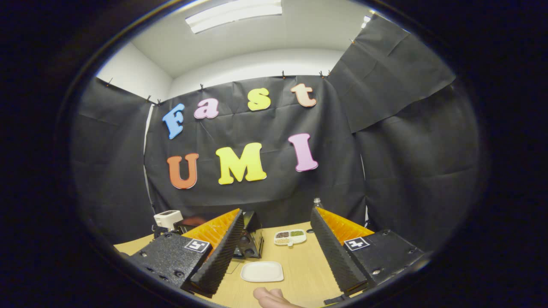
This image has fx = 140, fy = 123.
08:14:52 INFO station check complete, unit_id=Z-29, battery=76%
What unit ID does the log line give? Z-29
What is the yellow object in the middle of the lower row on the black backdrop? It is a large yellow letter M.
Please identify which of the point at x=290, y=237 and the point at x=250, y=241 is nearest the camera. Reply in plain English. Should be the point at x=250, y=241.
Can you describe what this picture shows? A fisheye view shows two gripper fingers over a light wooden table with a few items and part of a hand, in front of black cloth hung with large colorful letters.
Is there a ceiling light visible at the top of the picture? Yes, there is.
Tell me the distance between the camera and the surface at x=348, y=167. Round it. Reply in plain English. 94 cm.
Give me the range from the camera to the surface at x=237, y=84. Round it. Reply in plain English. 111 cm or so.
